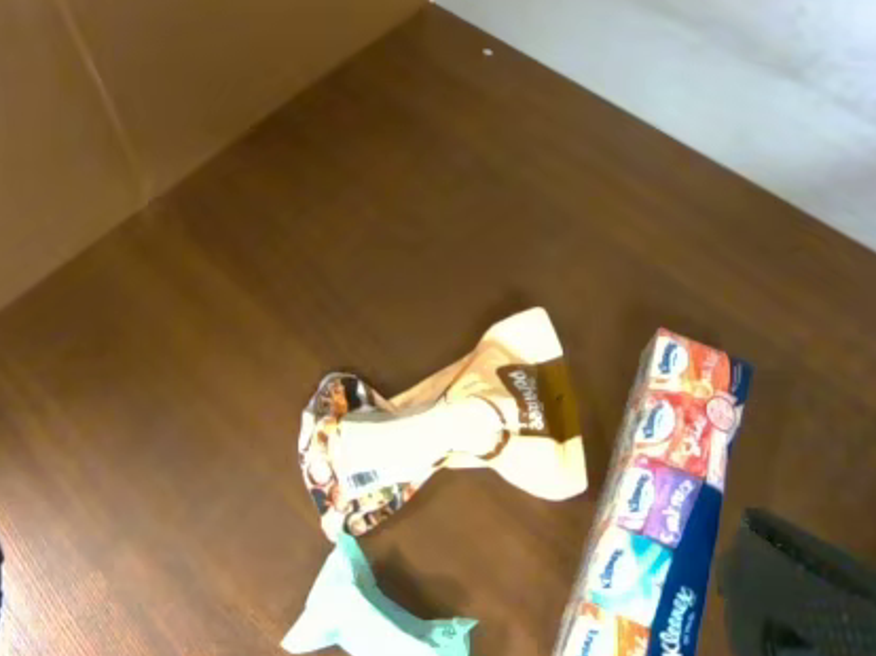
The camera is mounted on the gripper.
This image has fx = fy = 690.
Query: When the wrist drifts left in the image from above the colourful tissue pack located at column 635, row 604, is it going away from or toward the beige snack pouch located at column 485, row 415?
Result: toward
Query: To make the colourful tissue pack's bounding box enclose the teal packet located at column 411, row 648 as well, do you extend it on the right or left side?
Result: left
